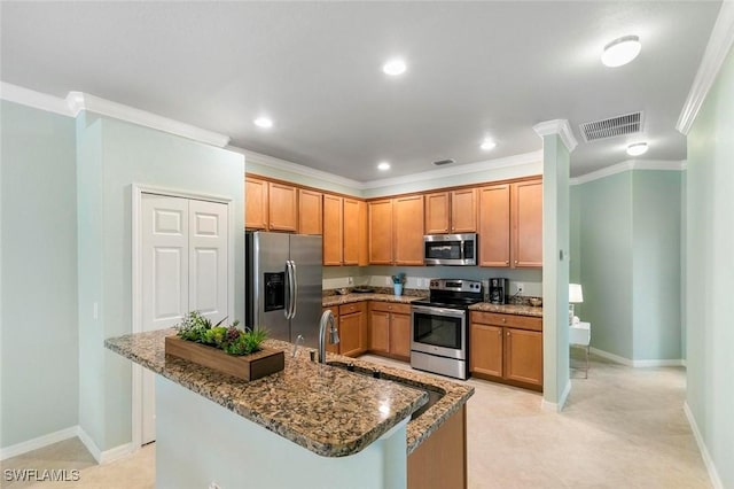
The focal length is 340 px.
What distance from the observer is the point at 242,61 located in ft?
7.21

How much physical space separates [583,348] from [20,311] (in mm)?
6808

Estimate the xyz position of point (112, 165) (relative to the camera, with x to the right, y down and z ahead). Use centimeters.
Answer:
(-191, -59, 257)

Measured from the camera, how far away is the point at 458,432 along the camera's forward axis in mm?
1577

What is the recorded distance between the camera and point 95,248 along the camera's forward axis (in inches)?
102

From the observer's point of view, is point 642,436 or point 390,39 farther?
point 642,436

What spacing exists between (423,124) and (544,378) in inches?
108

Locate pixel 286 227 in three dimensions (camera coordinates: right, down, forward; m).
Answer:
(-1.03, -0.21, 4.35)

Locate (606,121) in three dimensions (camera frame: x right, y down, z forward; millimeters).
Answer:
(2192, -1130, 3139)

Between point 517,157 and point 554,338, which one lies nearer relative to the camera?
point 554,338

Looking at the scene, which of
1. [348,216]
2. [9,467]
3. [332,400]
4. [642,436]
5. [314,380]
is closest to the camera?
[332,400]

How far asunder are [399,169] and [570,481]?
3.84 meters

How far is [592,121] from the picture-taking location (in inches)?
124

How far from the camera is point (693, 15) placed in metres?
1.78

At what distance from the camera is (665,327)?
4680 millimetres

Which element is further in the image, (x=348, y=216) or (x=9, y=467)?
(x=348, y=216)

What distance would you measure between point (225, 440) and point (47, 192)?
257 centimetres

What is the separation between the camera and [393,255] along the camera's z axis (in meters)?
5.31

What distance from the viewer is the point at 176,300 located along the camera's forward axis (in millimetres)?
2879

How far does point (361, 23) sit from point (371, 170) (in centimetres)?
314

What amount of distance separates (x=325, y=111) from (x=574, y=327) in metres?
3.91

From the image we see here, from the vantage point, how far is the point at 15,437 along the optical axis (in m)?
2.56

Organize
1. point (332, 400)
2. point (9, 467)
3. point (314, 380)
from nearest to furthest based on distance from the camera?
point (332, 400) → point (314, 380) → point (9, 467)
